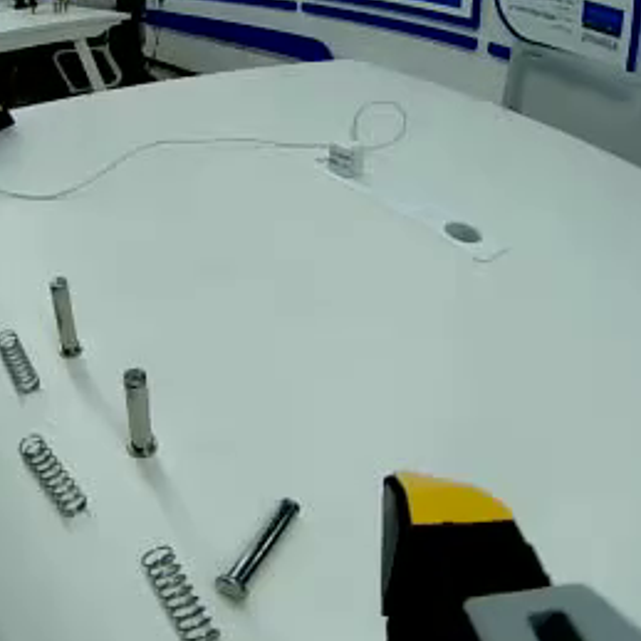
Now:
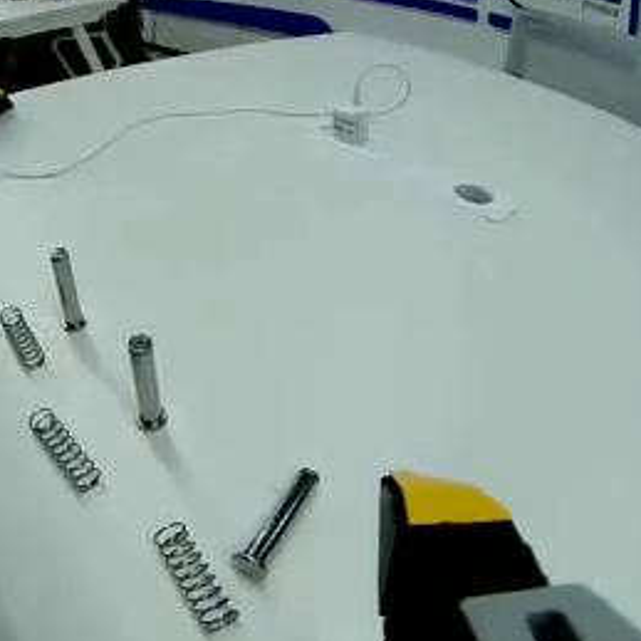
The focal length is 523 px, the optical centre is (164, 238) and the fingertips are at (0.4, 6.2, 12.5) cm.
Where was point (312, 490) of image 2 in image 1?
[293, 519]
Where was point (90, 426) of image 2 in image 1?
[80, 453]
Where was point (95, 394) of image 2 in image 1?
[87, 421]
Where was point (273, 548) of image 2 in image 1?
[254, 571]
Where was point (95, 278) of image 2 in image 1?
[91, 303]
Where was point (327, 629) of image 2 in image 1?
out of view
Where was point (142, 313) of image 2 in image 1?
[135, 336]
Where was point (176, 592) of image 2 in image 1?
[162, 611]
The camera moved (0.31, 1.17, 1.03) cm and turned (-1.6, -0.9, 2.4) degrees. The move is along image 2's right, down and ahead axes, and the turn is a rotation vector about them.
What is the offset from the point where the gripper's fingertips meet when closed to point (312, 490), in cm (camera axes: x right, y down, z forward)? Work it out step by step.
Same point in image 1: (293, 519)
Lens distortion: too large to triangulate
Depth by eye ≈ 22.1 cm
Right of the camera ≈ 7.0 cm
Down from the camera ≈ 12.0 cm
Offset = (right, down, depth) - fingertips = (7.0, 12.0, 22.1) - (0.4, 6.2, 12.5) = (6.6, 5.8, 9.6) cm
Between the fingers? no
